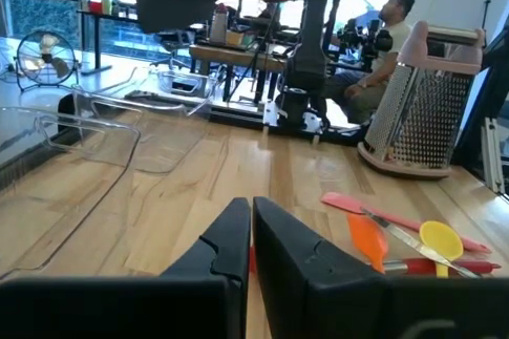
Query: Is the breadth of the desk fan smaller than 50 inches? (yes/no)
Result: yes
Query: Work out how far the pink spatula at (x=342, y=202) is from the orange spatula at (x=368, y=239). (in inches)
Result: ~5.3 inches
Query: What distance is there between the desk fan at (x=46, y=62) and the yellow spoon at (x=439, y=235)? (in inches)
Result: ~169.5 inches
